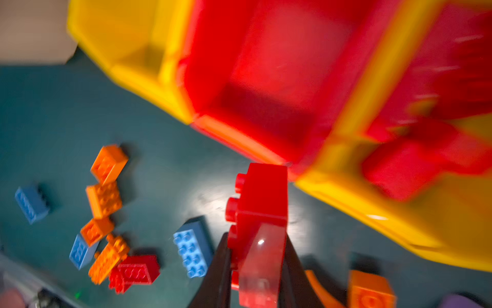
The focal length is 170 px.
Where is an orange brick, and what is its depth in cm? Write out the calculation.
Location: (111, 159)
Edge pixels: (98, 180), (119, 147)
Apparent size = sqrt((119 - 98)^2 + (180 - 147)^2) = 39 px
True size: about 5.8 cm
Distance from the camera = focal length * true size / apparent size = 170 * 5.8 / 39 = 25.3 cm
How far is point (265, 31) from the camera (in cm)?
17.4
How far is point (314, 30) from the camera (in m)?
0.160
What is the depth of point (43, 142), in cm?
33.5
